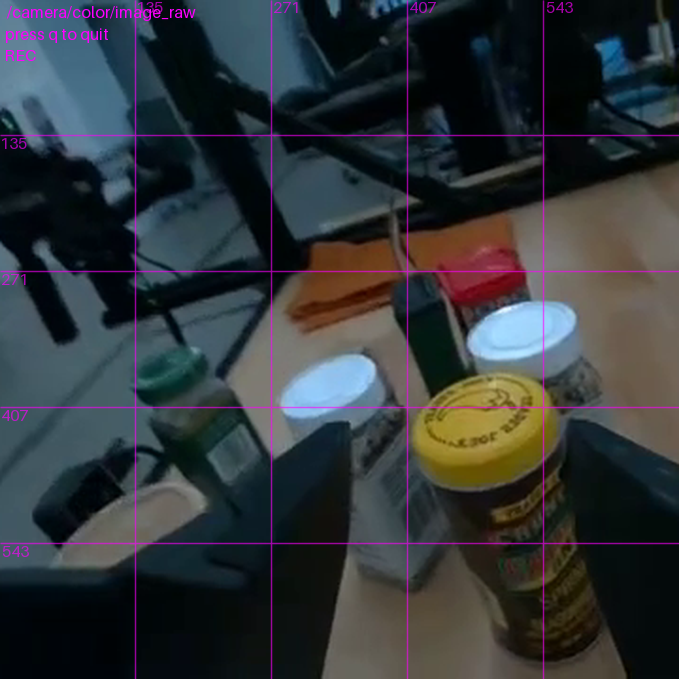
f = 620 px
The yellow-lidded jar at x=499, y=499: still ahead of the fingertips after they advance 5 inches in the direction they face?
No.
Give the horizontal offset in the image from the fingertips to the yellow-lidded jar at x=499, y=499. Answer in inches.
Right 0.8 inches.
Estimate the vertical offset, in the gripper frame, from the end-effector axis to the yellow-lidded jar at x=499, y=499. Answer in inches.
Down 2.3 inches.
